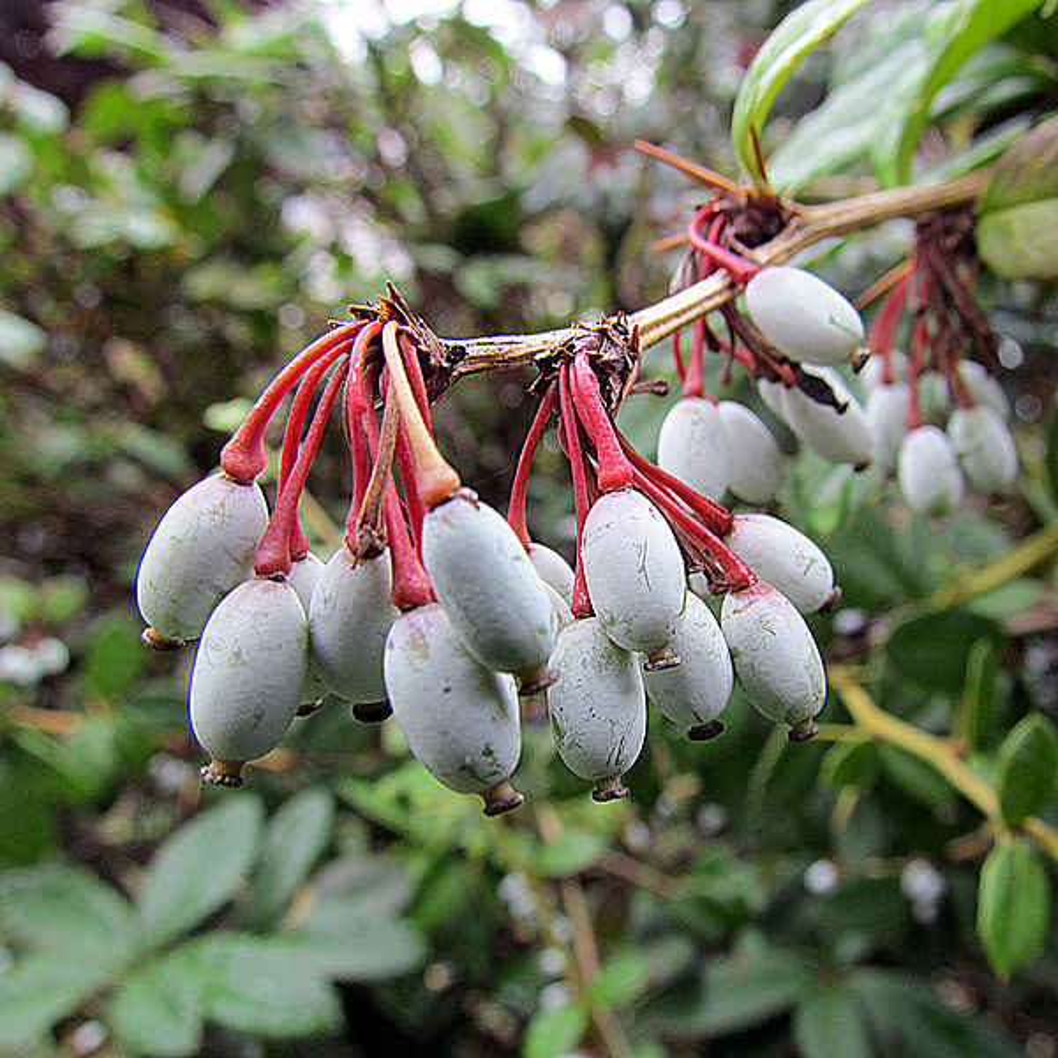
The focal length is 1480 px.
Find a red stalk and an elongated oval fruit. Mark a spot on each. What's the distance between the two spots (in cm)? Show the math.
Red stalk: pixel (579, 489), depth: about 7.6 cm
Elongated oval fruit: pixel (454, 707), depth: about 6.9 cm
Gap across the image: about 1.2 cm
Depth gap = 7.6 - 6.9 = 0.7 cm
Distance = sqrt(gap across the image^2 + depth gap^2) = sqrt(1.2^2 + 0.7^2) = 1.4 cm
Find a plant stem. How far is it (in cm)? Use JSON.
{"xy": [718, 281], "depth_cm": 9.0}
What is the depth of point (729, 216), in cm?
9.8
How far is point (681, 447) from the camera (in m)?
0.09
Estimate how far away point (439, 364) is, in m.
0.07
